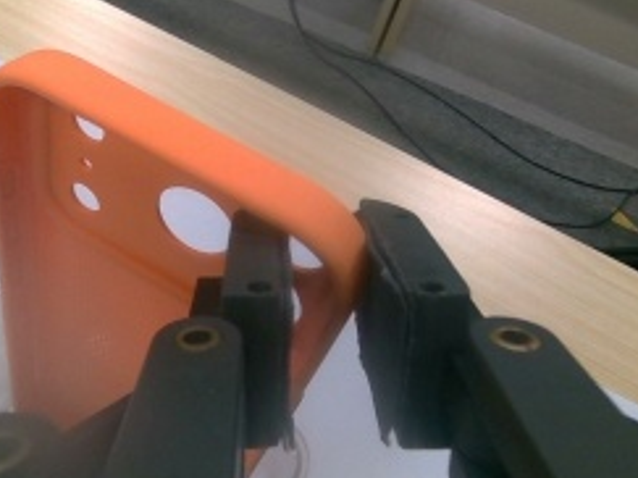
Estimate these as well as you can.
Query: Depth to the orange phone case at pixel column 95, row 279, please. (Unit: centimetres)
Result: 11.8 centimetres
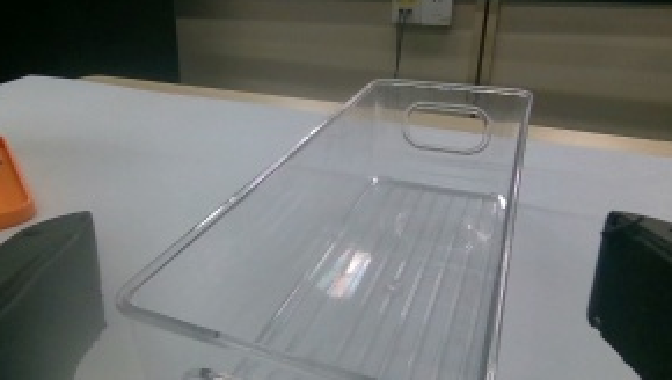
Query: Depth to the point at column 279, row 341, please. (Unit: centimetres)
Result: 22.3 centimetres
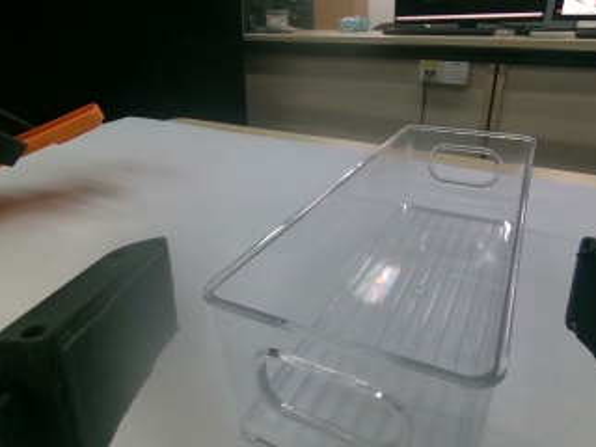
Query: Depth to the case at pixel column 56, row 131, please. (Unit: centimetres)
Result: 36.5 centimetres
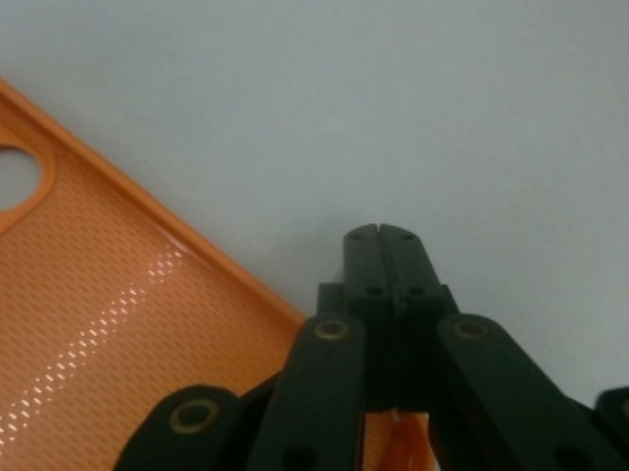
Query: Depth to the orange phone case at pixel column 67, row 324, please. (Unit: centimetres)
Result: 8.3 centimetres
